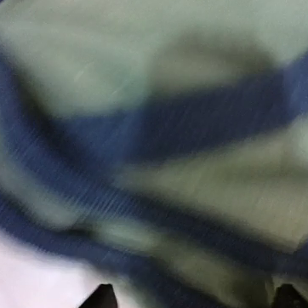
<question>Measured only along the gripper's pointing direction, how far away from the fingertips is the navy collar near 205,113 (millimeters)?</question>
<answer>Looks like 25 millimeters.</answer>
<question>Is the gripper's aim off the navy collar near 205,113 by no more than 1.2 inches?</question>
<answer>No.</answer>
